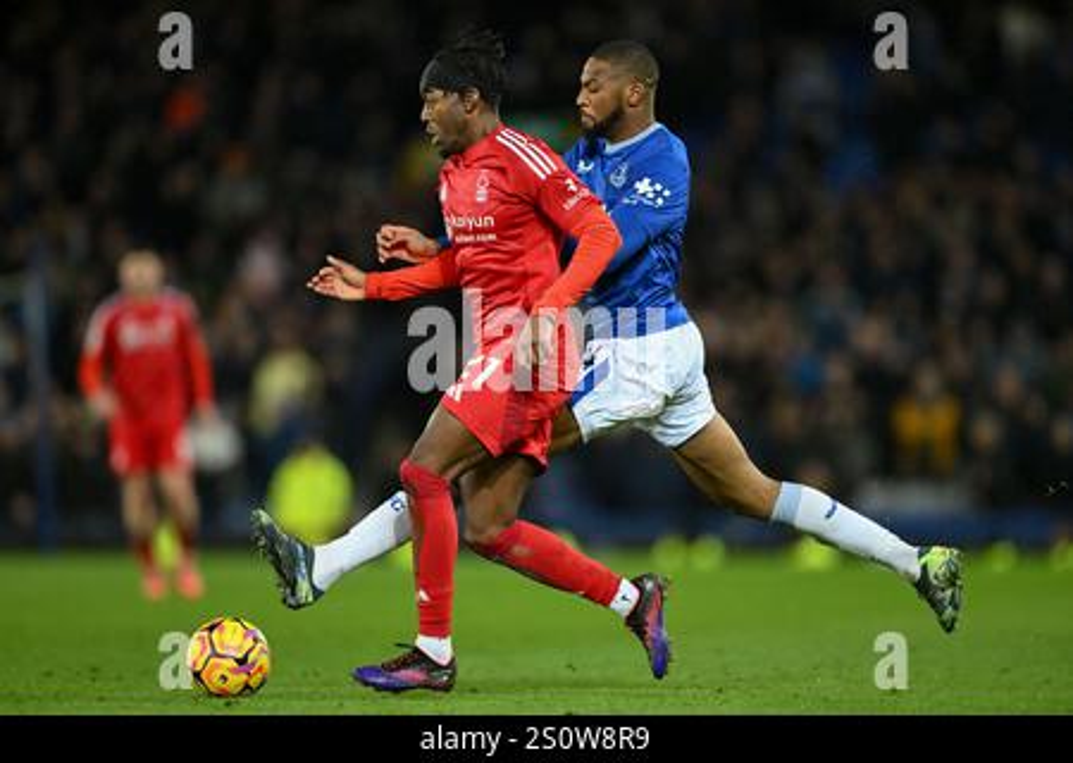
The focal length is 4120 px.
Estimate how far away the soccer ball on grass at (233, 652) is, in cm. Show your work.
Edge pixels: (185, 656), (271, 656)
True size ≈ 31.7 cm
Size in the image = 271 − 185 = 86 px
Distance from the camera = focal length × true size / size in the image = 4120 × 31.7 / 86 = 1518.7 cm
